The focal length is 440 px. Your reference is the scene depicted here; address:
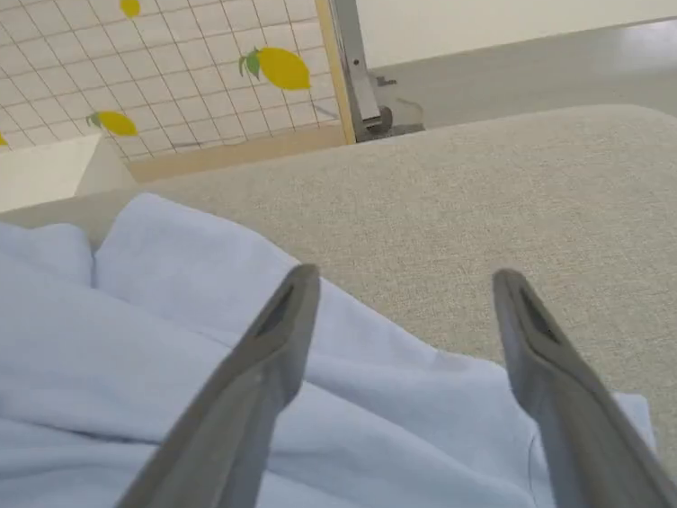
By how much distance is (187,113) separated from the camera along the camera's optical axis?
870 mm

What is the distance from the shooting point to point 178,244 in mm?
323

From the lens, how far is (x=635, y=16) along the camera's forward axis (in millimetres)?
910

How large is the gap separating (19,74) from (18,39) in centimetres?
6.8

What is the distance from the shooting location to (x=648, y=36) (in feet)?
3.36

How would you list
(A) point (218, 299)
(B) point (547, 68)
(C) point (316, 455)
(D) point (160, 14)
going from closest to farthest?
(C) point (316, 455), (A) point (218, 299), (D) point (160, 14), (B) point (547, 68)

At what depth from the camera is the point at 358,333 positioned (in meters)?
0.25

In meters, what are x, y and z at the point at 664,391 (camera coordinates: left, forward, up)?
(-0.171, 0.214, -0.073)

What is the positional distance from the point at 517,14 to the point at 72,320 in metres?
1.00

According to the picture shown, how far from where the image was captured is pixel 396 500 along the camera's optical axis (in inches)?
7.93

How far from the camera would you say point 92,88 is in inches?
32.37

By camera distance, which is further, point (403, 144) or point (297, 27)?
point (297, 27)

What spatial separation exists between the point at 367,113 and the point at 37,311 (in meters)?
0.72

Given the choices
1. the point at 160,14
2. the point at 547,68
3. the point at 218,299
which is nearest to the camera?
the point at 218,299

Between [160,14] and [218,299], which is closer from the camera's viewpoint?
[218,299]

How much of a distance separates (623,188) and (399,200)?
0.552 ft

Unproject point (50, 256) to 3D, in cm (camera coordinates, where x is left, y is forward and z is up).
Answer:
(19.8, 32.6, -0.2)

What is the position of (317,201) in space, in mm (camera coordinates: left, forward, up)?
(15, 342, 40)

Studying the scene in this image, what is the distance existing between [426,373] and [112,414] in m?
0.16

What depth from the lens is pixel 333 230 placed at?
0.32 metres

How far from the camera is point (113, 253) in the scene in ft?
1.10

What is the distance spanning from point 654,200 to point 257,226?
29.1cm
